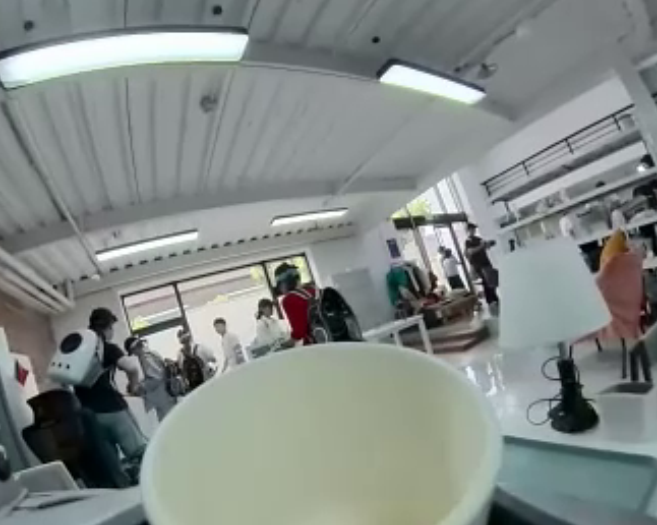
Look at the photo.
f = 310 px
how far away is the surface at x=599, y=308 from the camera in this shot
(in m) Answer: 0.417 metres.
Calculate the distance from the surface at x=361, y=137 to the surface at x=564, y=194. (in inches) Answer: 91.4 inches.
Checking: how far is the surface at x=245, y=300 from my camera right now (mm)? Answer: 4380 millimetres.
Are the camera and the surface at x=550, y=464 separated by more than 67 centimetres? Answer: No.
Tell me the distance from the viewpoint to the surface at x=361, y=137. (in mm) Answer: 3490 millimetres.
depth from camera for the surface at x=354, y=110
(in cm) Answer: 299.5 centimetres.
